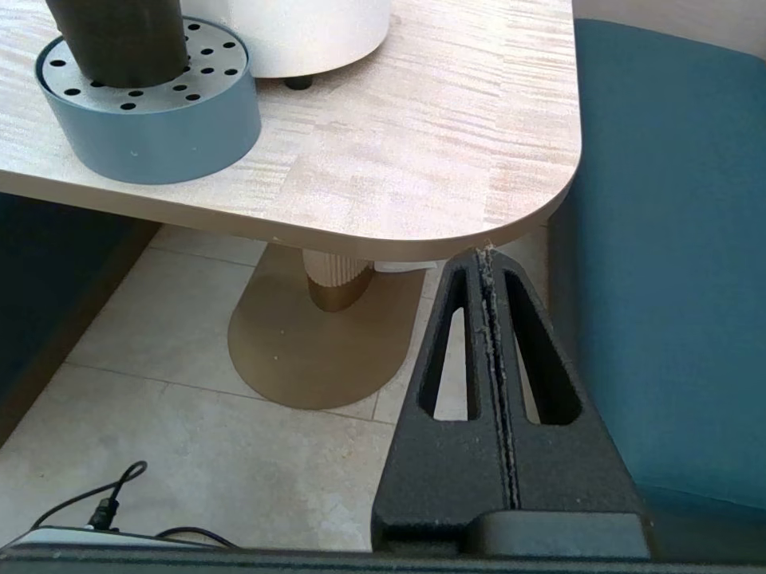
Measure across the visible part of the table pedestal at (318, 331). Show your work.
Real span ≈ 39.3 cm
Edge pixels: (231, 316), (407, 347)
Span in pixels = √((407 - 231)² + (347 - 316)²) = 179 px
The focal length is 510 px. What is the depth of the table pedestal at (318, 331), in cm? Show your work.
Depth = focal length · real span / span in pixels = 510 · 39.3 / 179 = 112.0 cm
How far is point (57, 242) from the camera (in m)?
0.920
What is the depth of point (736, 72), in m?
1.111
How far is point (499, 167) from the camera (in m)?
0.350
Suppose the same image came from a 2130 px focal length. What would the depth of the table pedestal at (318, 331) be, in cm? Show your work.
Depth = focal length · real span / span in pixels = 2130 · 39.3 / 179 = 467.6 cm
